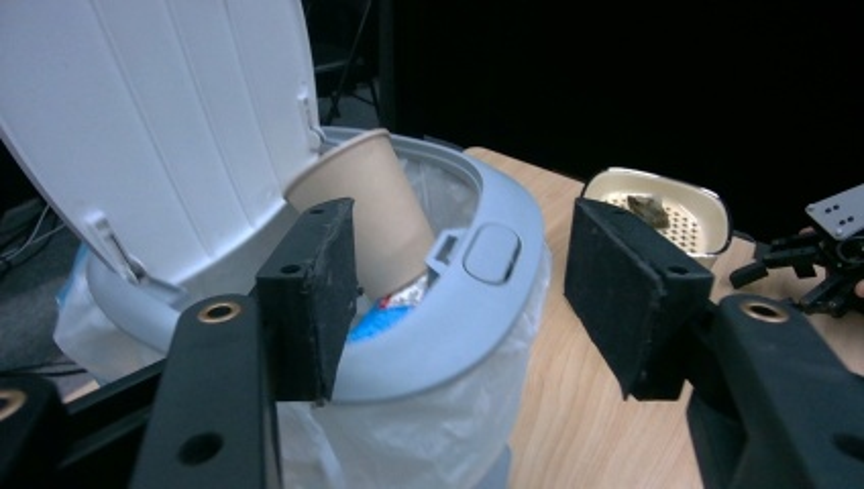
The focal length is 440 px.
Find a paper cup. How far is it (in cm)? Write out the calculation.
Location: (367, 219)
Edge pixels: (328, 151), (405, 285)
Apparent size = sqrt((405 - 328)^2 + (285 - 151)^2) = 155 px
True size ≈ 8.5 cm
Depth = focal length * true size / apparent size = 440 * 8.5 / 155 = 24.1 cm
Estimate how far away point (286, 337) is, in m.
0.080
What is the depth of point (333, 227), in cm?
9.7
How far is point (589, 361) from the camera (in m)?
0.457
